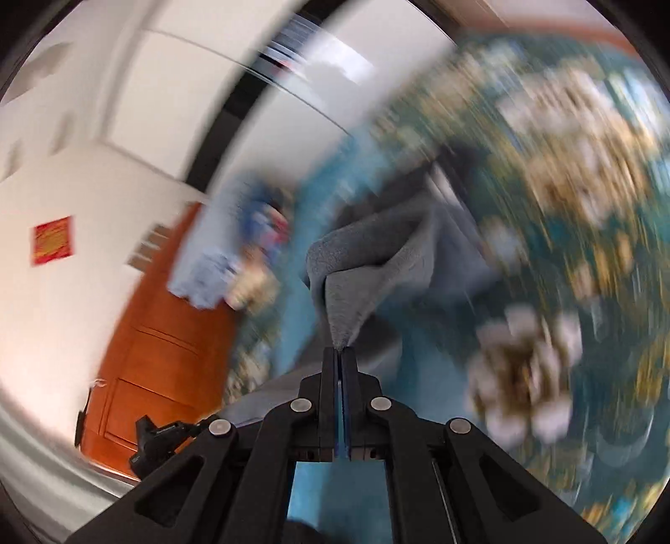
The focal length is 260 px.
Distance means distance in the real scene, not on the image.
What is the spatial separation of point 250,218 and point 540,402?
1274mm

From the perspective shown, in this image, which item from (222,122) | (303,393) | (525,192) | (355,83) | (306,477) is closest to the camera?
(303,393)

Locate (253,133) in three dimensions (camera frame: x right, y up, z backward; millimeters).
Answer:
(-554, 1070, -1488)

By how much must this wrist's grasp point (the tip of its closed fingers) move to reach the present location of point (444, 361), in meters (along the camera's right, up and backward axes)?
(0.152, -0.066, -0.195)

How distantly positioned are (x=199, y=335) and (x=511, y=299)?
49.26 inches

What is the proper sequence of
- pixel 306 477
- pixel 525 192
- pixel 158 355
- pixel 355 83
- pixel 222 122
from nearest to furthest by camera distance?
pixel 525 192, pixel 306 477, pixel 158 355, pixel 355 83, pixel 222 122

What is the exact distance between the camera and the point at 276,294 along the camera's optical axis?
101.4 cm

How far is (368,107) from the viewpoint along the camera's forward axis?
4.407 feet

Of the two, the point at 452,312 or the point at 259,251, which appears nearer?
the point at 452,312

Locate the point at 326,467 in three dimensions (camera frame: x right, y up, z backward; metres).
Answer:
(-0.014, -0.330, -0.389)

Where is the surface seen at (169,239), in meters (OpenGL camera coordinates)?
(-0.985, 0.290, -1.298)

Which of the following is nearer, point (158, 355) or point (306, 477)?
point (306, 477)

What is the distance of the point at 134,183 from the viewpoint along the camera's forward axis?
143.2 centimetres

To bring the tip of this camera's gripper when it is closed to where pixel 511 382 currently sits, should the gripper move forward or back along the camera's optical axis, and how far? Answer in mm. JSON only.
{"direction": "forward", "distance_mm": 100}

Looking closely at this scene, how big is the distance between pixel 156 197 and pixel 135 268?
0.67 metres

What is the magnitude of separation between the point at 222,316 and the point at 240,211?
1.791ft

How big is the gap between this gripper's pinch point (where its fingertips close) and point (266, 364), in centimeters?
74.6

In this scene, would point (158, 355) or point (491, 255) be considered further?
point (158, 355)

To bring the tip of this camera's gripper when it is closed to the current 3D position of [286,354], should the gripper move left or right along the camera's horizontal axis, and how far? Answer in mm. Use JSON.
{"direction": "left", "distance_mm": 138}

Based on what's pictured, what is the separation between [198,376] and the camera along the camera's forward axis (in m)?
1.02

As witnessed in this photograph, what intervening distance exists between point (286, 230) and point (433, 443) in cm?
134.2

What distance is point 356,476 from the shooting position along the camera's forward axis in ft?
1.09

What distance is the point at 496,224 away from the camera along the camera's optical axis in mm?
339

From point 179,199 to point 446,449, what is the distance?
2.12 metres

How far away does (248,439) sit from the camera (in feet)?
0.22

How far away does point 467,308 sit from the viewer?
33.1 centimetres

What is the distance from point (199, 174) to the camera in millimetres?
1696
